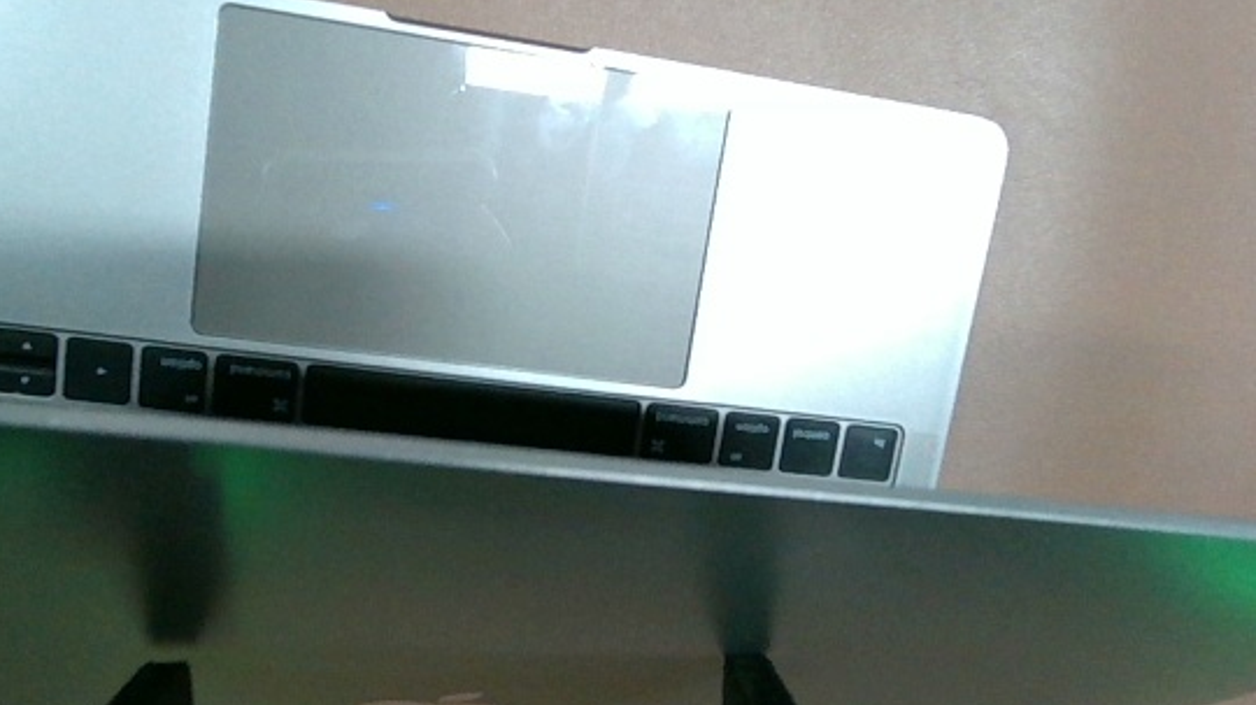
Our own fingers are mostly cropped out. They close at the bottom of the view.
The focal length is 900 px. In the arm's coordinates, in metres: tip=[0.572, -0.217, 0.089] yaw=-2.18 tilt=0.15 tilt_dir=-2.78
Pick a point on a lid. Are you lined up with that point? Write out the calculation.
Lid: pixel (466, 587)
Where the gripper would land: (462, 678)
Offset right in the image ≈ 0.000 m
Offset up in the image ≈ 0.034 m
Image right, in the arm's axes = (cos(yaw), sin(yaw)) = (cos(-2.18), sin(-2.18)) = (-0.572, -0.820)
Image up, in the arm's axes = (-sin(yaw), cos(yaw)) = (0.820, -0.572)
Move = offset right × image right + offset up × image up = 0.000 × (-0.572, -0.820) + 0.034 × (0.820, -0.572) = (0.028, -0.019) m
Target = tip + move = (0.572, -0.217) + (0.028, -0.019) = (0.600, -0.236) m
Length of the move = √(0.028² + (-0.019)²) = 0.034 m
Lined up (within 0.02 m)? 0.034 ≥ 0.02, so no
